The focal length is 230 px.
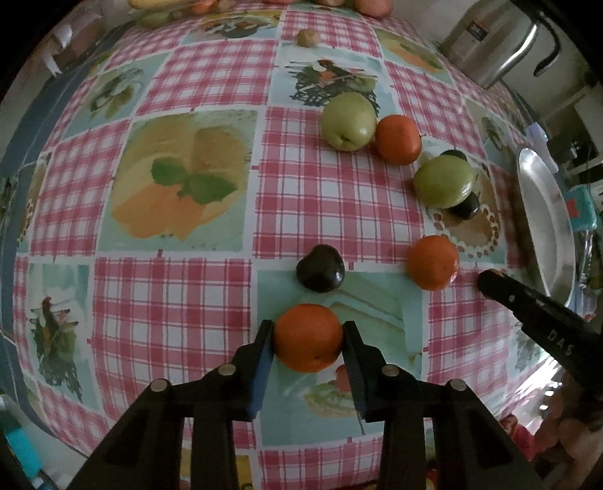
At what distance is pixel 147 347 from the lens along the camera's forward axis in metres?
0.117

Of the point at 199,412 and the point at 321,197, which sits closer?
the point at 199,412

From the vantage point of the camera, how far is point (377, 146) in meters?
0.145

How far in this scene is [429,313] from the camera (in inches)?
6.00

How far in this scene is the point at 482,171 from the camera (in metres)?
0.185

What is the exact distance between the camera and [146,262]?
0.126m

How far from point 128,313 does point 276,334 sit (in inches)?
4.15

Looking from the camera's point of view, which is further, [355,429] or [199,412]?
[355,429]

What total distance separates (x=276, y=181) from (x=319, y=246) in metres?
0.054

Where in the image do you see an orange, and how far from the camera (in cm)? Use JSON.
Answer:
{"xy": [307, 337], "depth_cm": 10.0}

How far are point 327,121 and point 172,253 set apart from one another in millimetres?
132

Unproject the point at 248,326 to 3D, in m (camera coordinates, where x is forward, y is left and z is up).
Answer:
(0.131, 0.034, -0.037)

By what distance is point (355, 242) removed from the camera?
150 mm

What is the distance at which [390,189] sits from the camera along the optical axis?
6.30 inches

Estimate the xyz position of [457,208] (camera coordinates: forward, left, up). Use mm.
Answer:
(157, -125, 47)

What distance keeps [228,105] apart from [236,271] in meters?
0.136

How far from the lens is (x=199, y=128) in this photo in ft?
0.466

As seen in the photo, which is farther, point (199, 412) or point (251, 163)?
point (251, 163)
